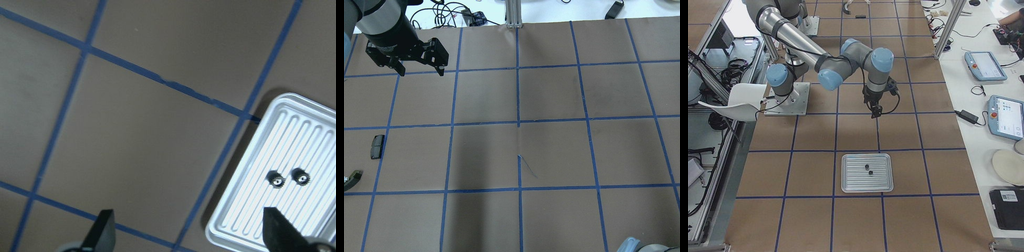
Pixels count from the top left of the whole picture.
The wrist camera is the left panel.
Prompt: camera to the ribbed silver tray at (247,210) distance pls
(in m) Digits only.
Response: 0.39

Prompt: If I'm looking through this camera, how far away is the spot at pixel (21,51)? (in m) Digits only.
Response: 0.33

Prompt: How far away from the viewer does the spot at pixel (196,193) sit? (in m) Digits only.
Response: 0.38

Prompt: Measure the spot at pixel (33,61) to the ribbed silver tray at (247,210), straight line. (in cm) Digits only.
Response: 38

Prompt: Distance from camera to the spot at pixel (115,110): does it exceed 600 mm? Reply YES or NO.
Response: NO

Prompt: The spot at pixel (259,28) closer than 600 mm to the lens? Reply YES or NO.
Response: YES

